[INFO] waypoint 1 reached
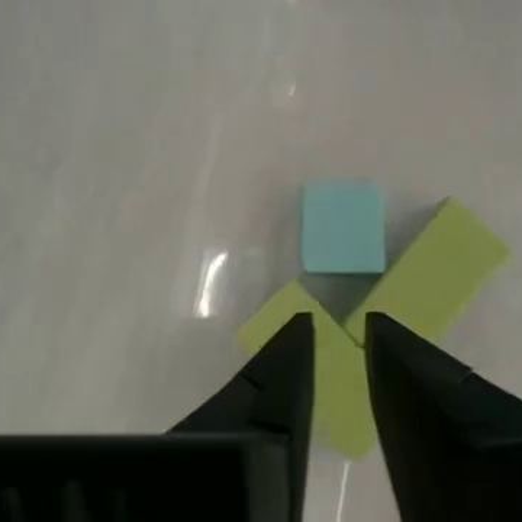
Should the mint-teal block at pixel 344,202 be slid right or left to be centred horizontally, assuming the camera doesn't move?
left
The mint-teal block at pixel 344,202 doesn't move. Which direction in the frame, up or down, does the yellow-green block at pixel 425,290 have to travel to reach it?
up
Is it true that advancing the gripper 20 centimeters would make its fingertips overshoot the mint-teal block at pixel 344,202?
yep
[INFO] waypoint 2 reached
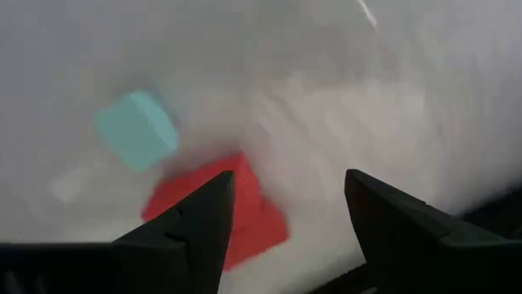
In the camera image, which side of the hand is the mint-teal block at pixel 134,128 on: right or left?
left
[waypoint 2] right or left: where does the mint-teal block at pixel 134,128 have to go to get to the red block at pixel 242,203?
right
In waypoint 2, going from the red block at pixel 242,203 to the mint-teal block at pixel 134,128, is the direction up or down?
up
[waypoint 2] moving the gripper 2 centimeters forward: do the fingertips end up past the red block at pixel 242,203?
nope
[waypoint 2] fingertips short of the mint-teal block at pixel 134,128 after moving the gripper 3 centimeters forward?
yep
